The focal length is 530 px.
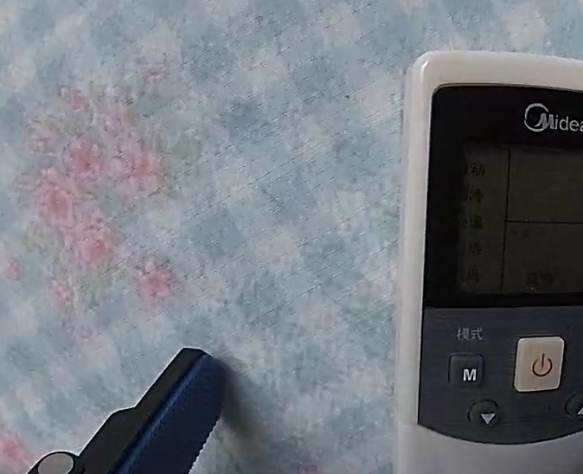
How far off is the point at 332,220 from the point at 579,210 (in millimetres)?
51

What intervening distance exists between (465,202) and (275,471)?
0.083 metres

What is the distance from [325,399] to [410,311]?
0.117ft

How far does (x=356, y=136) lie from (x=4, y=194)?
9.5 cm

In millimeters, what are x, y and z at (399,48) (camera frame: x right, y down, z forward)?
(21, -39, 106)

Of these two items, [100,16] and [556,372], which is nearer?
[556,372]

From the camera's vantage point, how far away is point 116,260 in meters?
0.125

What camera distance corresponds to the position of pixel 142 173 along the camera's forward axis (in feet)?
0.395

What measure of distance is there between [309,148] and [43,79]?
0.072 m

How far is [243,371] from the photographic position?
4.88 inches

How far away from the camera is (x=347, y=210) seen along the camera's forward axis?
113 mm

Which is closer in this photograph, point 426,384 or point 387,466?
point 426,384

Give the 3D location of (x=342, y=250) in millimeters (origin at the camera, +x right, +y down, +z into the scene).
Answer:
(11, 3, 115)

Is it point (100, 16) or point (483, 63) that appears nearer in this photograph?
point (483, 63)

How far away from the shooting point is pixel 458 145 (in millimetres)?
93

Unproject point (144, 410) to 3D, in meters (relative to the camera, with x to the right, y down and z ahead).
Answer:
(-0.029, 0.032, 0.094)

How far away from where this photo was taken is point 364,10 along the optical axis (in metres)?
0.105

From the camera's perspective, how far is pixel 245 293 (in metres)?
0.120

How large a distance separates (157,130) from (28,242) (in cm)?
4.9

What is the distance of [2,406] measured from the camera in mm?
143

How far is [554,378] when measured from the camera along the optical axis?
96 mm
